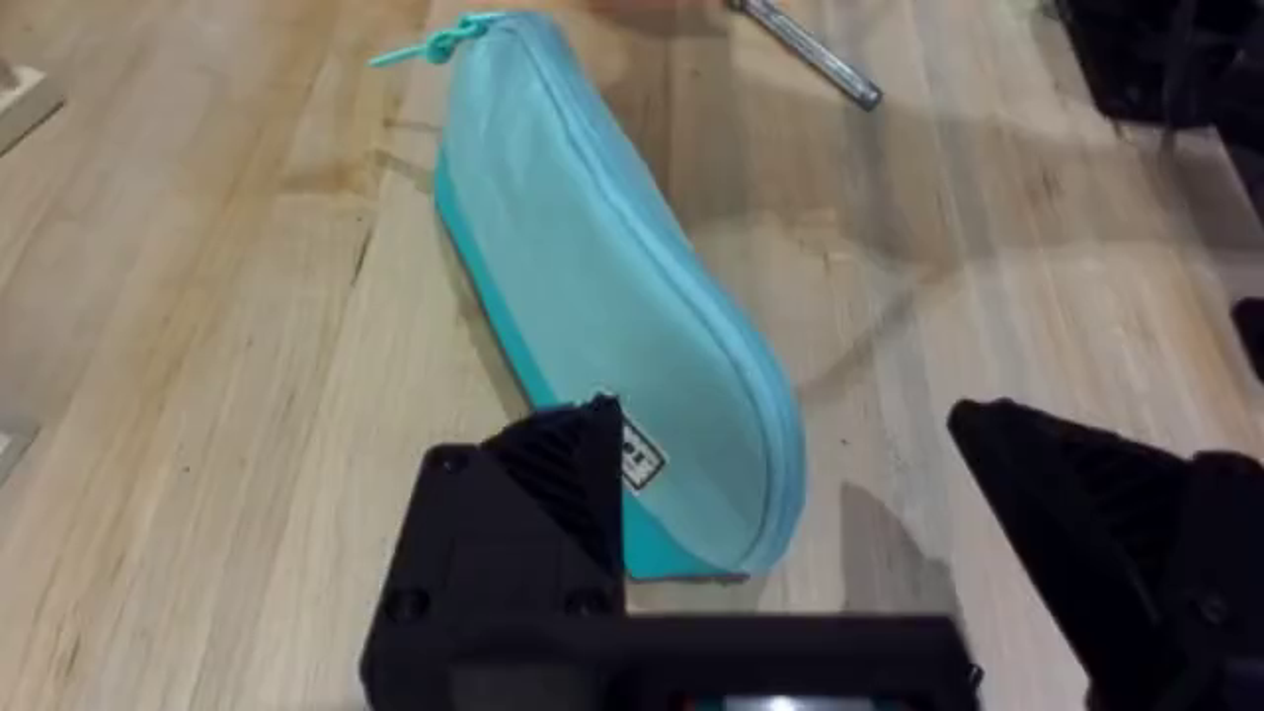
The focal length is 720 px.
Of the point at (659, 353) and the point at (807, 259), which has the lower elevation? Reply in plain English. It's the point at (807, 259).
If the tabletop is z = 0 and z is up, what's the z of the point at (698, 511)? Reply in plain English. It's 0.040m up.
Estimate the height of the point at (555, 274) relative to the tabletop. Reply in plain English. Its height is 0.069m.
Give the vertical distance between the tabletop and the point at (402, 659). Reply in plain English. It's 0.179m up.
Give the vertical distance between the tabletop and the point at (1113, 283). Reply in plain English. Its height is 0.000m.
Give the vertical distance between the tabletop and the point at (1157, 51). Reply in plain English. Its height is 0.022m.
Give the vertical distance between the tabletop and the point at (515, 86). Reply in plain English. It's 0.081m up.
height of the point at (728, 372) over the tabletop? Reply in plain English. It's 0.082m up.
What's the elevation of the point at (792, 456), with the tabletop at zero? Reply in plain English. It's 0.067m up.
